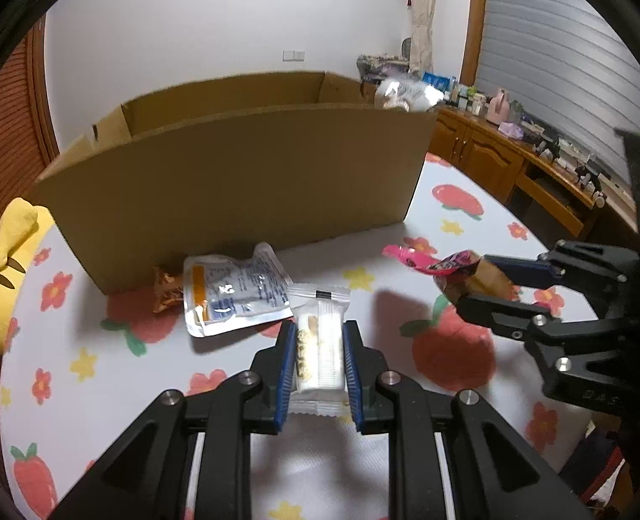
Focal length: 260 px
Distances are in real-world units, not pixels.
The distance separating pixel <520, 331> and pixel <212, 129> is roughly 19.1 cm.
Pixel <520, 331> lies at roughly 9.3 cm from the camera.
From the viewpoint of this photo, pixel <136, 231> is 14.6 cm away.
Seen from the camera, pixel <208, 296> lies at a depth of 15.9 cm.
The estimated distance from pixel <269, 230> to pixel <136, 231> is 10.2 cm.
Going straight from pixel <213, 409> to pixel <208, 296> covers 10.9 cm.
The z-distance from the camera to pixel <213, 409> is 6.1 cm.
